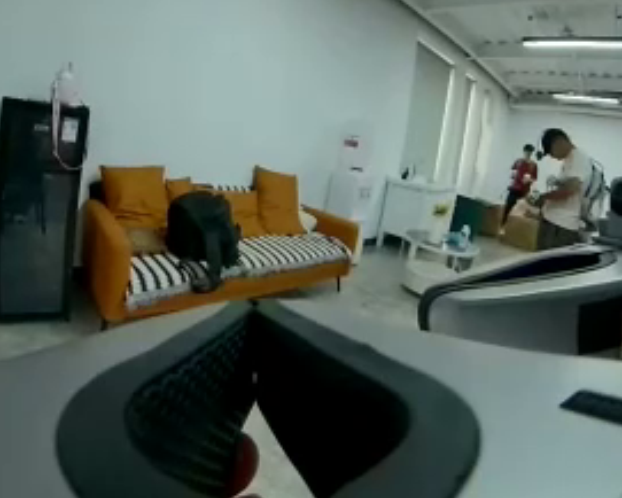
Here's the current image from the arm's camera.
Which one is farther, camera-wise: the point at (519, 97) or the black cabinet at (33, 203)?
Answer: the point at (519, 97)
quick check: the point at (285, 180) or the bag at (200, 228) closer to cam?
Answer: the bag at (200, 228)
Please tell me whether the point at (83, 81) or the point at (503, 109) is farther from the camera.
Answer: the point at (503, 109)
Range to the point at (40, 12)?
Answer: ~1.04 meters
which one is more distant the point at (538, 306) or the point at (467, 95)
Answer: the point at (467, 95)
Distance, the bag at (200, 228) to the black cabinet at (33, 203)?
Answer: ~0.75 meters
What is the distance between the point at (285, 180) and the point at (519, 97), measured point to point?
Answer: ~4.77 meters
